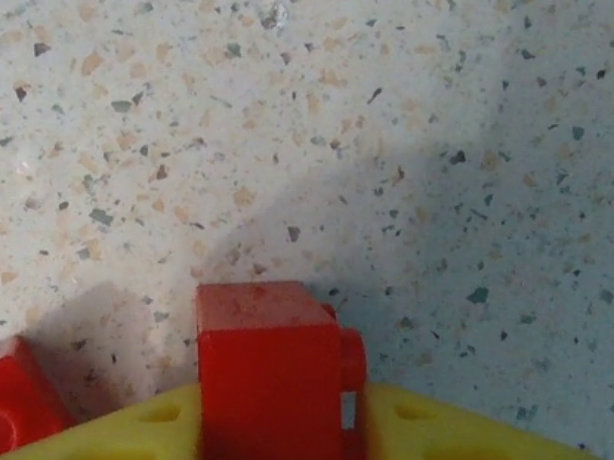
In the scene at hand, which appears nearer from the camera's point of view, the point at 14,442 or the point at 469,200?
the point at 14,442

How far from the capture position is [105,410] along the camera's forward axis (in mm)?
104

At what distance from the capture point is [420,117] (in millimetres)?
110

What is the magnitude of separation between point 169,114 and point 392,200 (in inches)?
1.74

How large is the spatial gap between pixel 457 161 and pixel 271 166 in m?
0.036

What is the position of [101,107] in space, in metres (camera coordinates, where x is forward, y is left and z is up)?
(0.098, 0.036, 0.021)

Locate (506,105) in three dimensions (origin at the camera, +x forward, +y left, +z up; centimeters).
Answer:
(11.3, -3.9, 2.4)

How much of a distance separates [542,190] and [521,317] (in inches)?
1.01

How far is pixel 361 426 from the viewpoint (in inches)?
3.39

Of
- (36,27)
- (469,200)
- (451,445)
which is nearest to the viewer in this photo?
(451,445)

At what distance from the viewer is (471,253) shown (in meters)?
0.115

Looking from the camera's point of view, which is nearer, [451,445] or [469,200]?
[451,445]

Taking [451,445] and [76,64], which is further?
[76,64]

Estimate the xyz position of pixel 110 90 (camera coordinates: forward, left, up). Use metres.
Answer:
(0.098, 0.034, 0.024)

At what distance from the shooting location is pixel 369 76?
0.107 meters

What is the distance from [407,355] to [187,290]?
0.044 meters

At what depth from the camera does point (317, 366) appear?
0.264ft

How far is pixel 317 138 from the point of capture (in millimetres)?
106

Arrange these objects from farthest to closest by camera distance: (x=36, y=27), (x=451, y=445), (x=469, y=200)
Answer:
(x=469, y=200) > (x=36, y=27) > (x=451, y=445)

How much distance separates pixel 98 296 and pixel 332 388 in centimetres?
4.6

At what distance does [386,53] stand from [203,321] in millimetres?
60

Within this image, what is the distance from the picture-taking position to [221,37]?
0.330 feet

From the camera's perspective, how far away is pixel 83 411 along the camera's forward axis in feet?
0.337
